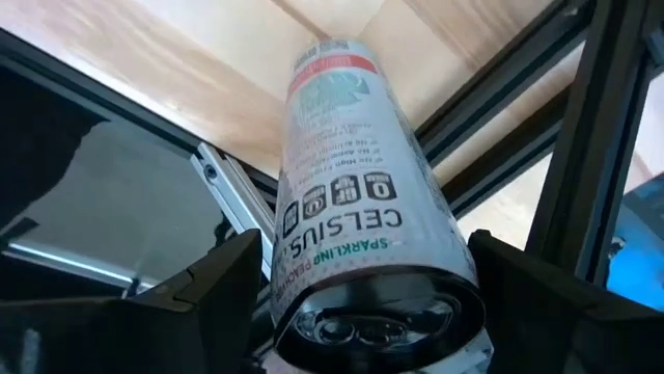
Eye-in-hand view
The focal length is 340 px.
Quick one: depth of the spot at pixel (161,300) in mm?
About 61 millimetres
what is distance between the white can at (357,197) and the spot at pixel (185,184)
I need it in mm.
About 194 millimetres
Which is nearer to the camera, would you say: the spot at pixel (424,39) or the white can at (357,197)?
The white can at (357,197)
